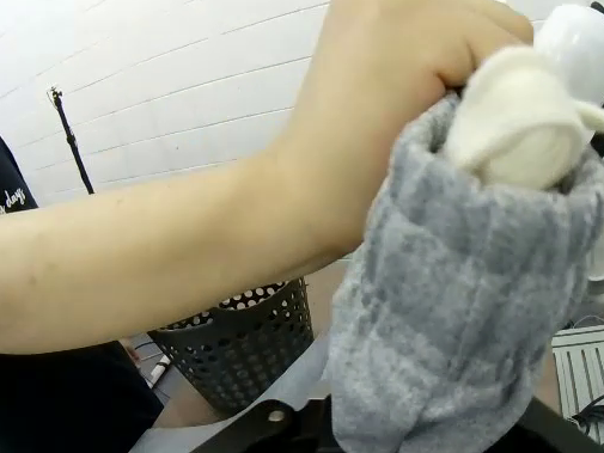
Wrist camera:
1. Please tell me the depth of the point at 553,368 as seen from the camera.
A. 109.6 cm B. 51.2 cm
B
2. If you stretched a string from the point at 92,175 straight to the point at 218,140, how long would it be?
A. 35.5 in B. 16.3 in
A
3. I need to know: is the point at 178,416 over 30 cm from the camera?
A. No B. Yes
B
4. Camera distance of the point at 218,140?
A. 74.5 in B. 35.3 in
A
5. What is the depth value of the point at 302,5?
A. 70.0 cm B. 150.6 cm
B
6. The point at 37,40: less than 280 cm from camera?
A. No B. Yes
B
